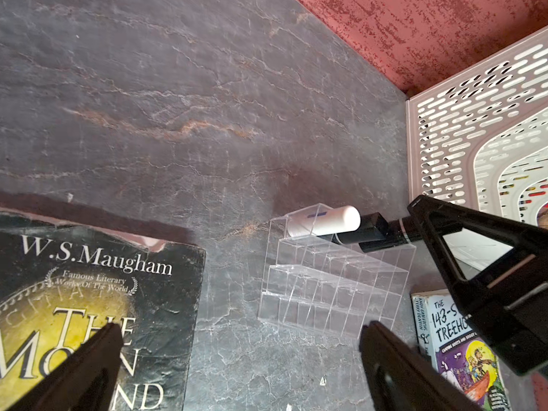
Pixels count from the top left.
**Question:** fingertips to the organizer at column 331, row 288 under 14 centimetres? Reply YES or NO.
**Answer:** NO

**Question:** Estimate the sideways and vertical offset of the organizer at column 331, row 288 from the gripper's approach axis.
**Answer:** right: 10.6 centimetres and down: 13.7 centimetres

